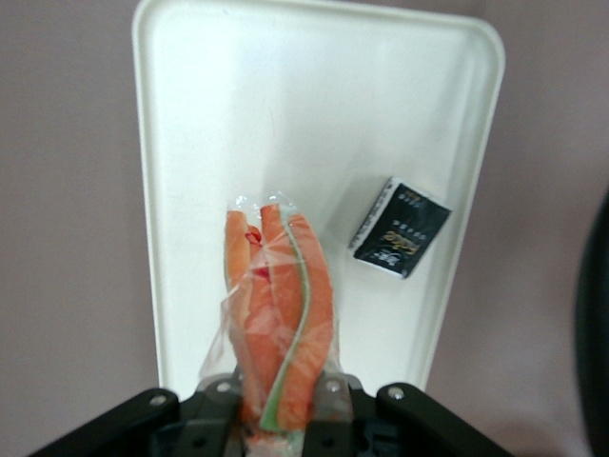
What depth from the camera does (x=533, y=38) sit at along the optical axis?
27.9 centimetres

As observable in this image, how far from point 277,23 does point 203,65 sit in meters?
0.060

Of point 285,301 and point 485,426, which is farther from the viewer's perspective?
point 485,426

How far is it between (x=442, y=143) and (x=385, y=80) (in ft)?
0.232

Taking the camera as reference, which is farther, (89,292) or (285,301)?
(89,292)

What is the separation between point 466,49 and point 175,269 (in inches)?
11.49

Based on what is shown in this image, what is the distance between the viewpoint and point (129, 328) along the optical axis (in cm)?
33.0

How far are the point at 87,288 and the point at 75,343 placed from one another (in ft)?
0.197

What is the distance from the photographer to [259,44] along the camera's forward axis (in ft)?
0.849

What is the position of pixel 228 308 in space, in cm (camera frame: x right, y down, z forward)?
(-2.9, 2.9, 13.4)

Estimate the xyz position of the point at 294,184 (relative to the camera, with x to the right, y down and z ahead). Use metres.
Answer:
(-0.012, -0.036, 0.298)

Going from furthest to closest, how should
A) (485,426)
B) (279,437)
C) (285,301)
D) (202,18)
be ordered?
(485,426) → (202,18) → (285,301) → (279,437)

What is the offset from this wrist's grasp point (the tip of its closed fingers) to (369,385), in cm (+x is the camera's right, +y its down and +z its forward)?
(7.4, 11.2, 23.1)

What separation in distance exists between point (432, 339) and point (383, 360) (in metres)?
0.054

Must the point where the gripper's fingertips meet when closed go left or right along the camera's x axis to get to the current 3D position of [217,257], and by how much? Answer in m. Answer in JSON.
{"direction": "left", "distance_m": 0.068}

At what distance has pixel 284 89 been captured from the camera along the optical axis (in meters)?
0.271

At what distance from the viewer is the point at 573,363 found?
408mm

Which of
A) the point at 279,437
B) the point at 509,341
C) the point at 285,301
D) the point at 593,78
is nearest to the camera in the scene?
the point at 279,437

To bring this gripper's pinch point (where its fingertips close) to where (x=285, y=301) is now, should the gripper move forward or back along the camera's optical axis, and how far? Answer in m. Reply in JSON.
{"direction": "back", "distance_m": 0.022}

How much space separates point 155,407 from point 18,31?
0.274 meters

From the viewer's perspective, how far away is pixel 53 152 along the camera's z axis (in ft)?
0.886

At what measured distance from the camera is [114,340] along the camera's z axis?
33.3 cm

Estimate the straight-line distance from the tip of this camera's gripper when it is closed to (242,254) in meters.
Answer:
0.046

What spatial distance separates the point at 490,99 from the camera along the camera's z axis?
290 millimetres

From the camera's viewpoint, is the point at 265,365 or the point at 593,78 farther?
the point at 593,78

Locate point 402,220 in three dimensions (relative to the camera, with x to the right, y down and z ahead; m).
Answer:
(0.074, -0.007, 0.289)

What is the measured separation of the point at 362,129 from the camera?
28.9 centimetres
